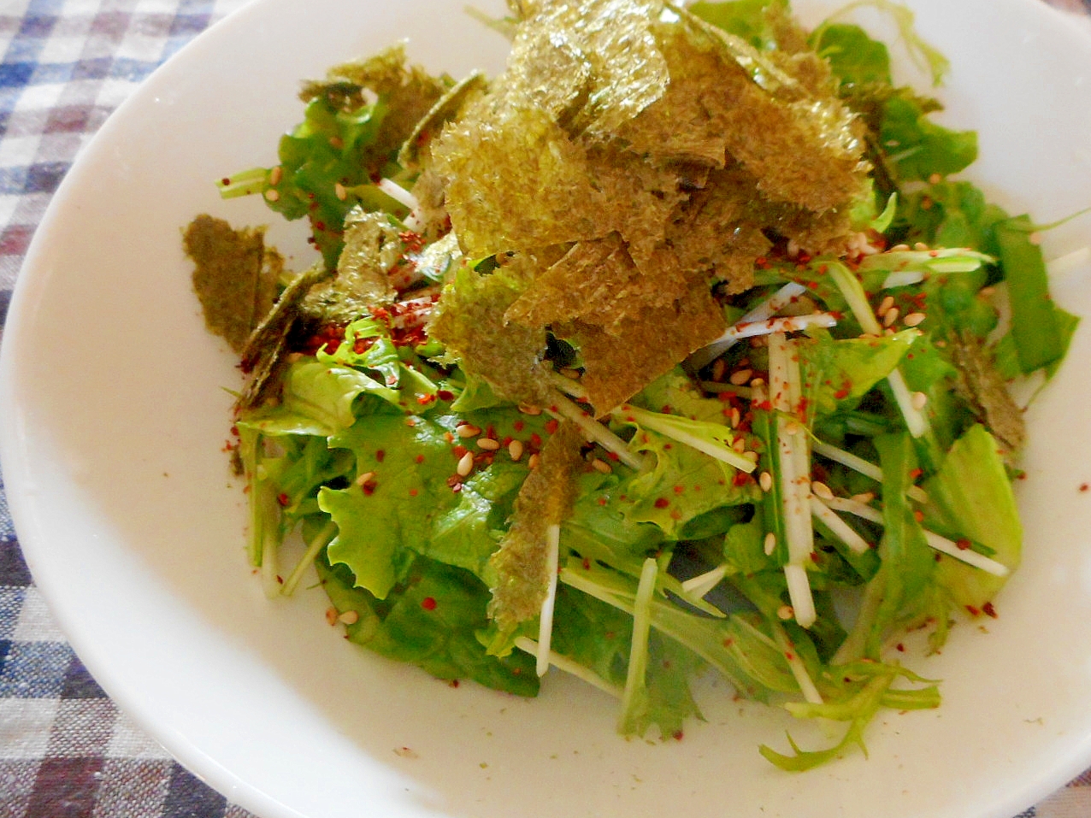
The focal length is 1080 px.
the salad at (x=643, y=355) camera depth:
174 millimetres
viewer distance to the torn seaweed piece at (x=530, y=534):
175 millimetres
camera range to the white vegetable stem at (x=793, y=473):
184 millimetres
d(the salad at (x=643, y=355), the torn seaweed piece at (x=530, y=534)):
34 millimetres
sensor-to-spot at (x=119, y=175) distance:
199 millimetres
